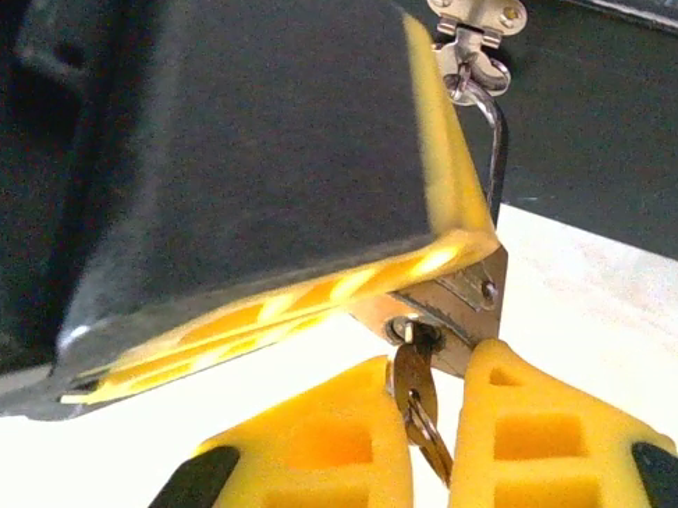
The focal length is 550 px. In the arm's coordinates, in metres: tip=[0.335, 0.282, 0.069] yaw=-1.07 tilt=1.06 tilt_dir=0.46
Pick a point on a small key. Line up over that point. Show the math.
Small key: pixel (416, 390)
Going straight down, the gripper lands at: (423, 386)
Error right in the picture ≈ -0.002 m
Error up in the picture ≈ -0.004 m
Picture right, in the arm's axes = (cos(yaw), sin(yaw)) = (cos(-1.07), sin(-1.07)) = (0.480, -0.877)
Picture up, in the arm's axes = (-sin(yaw), cos(yaw)) = (0.877, 0.480)
Move = error right × picture right + error up × picture up = -0.002 × (0.480, -0.877) + (-0.004) × (0.877, 0.480) = (-0.004, 0.000) m
Target = tip + move = (0.335, 0.282) + (-0.004, 0.000) = (0.331, 0.282) m
Distance to move = √((-0.004)² + 0.000²) = 0.004 m
Lined up before the move (within 0.02 m)? 0.004 < 0.02, so yes
